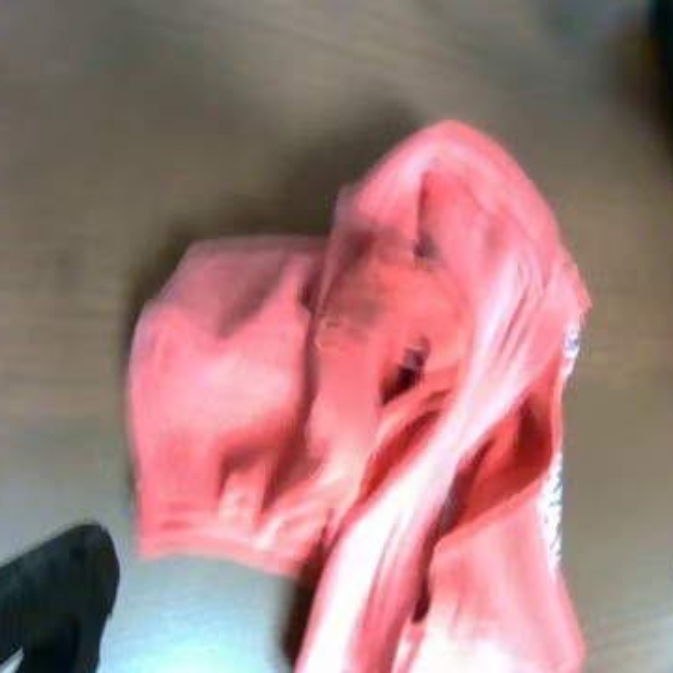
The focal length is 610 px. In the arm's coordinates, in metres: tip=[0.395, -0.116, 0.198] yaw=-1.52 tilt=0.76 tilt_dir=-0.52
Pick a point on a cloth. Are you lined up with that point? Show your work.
Cloth: at (350, 363)
Where the gripper would land if lowered straight down: (200, 477)
Error right in the picture ≈ 0.046 m
Error up in the picture ≈ 0.046 m
Picture right, in the arm's axes = (cos(yaw), sin(yaw)) = (cos(-1.52), sin(-1.52)) = (0.051, -0.999)
Picture up, in the arm's axes = (-sin(yaw), cos(yaw)) = (0.999, 0.051)
Move = error right × picture right + error up × picture up = 0.046 × (0.051, -0.999) + 0.046 × (0.999, 0.051) = (0.048, -0.044) m
Target = tip + move = (0.395, -0.116) + (0.048, -0.044) = (0.443, -0.160) m
Length of the move = √(0.048² + (-0.044)²) = 0.065 m
Lined up (within 0.02 m)? 0.065 ≥ 0.02, so no
